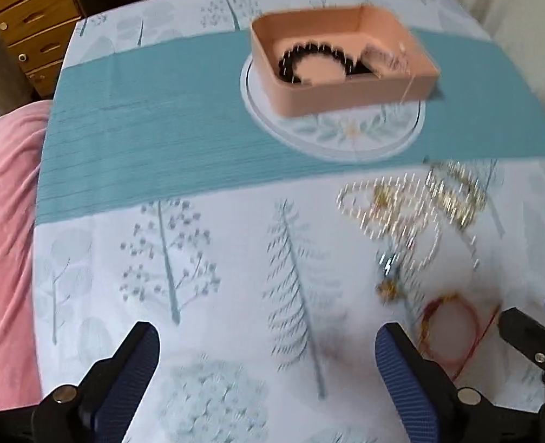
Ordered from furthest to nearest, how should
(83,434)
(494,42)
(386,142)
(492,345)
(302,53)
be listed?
1. (494,42)
2. (302,53)
3. (386,142)
4. (492,345)
5. (83,434)

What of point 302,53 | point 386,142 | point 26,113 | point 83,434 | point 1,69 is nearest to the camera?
point 83,434

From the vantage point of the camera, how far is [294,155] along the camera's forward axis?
0.299 m

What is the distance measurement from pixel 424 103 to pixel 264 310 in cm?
28.3

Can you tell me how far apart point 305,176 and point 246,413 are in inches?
7.95

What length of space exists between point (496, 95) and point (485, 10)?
10.34 inches

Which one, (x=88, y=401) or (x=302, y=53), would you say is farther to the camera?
(x=302, y=53)

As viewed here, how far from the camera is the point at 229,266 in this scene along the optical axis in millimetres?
260

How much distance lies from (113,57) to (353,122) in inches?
11.96

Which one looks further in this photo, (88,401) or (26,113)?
(26,113)

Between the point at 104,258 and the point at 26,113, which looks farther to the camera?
the point at 26,113

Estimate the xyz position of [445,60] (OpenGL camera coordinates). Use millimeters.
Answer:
(234, 220, -369)

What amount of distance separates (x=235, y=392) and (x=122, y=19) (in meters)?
0.494

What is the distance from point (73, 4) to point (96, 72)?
2.577ft

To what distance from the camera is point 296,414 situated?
219mm

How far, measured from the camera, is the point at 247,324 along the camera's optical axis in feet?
0.799

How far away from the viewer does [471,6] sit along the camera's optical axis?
0.458m

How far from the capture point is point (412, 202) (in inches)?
11.19

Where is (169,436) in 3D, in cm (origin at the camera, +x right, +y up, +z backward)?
(-7.9, -16.3, -20.8)

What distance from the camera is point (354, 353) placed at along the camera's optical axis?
0.237m

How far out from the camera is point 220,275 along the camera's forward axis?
0.842 ft

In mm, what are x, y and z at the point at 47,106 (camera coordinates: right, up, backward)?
(-433, 231, -514)

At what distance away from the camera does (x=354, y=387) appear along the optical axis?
0.743 feet
